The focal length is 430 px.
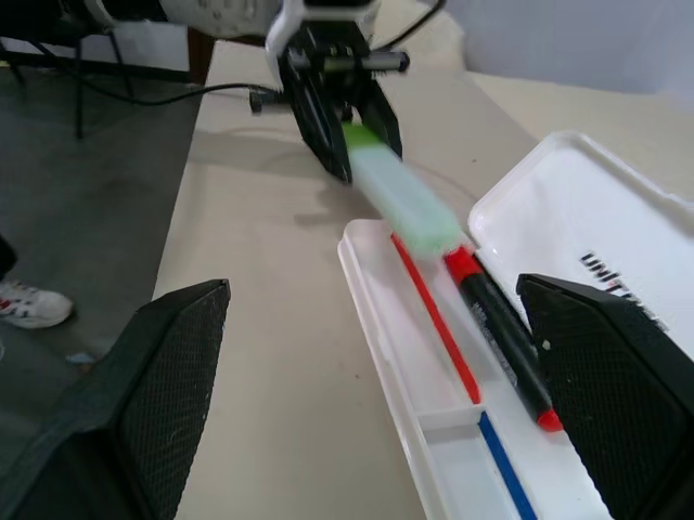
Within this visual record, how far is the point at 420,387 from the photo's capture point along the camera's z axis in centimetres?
21.6

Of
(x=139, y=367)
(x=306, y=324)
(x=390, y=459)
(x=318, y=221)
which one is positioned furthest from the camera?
(x=318, y=221)

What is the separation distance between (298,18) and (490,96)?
1.288ft

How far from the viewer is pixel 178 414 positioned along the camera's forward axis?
7.0cm

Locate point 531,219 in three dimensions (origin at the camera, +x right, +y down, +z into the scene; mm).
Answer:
(125, -26, 279)

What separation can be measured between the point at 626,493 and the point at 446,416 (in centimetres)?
13.9

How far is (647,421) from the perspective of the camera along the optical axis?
0.061m

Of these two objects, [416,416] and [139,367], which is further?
[416,416]

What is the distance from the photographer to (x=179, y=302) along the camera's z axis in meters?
0.078

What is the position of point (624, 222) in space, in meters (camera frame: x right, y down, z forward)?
(0.160, -0.021, 0.238)

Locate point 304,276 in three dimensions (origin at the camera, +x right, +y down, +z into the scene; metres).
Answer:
(-0.023, 0.011, 0.267)

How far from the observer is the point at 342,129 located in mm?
250

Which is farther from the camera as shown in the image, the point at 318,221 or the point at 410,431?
the point at 318,221

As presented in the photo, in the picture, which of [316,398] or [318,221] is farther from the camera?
[318,221]

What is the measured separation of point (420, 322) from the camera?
248mm

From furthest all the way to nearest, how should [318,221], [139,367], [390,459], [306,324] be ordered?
[318,221], [306,324], [390,459], [139,367]

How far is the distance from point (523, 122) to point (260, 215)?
0.369m

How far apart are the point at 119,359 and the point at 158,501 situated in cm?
2.2

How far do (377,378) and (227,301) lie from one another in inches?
5.38

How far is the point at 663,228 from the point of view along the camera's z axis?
0.223m

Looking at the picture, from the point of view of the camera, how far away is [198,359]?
0.081 meters

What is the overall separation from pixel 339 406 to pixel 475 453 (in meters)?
0.065

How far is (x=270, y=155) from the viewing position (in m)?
0.367
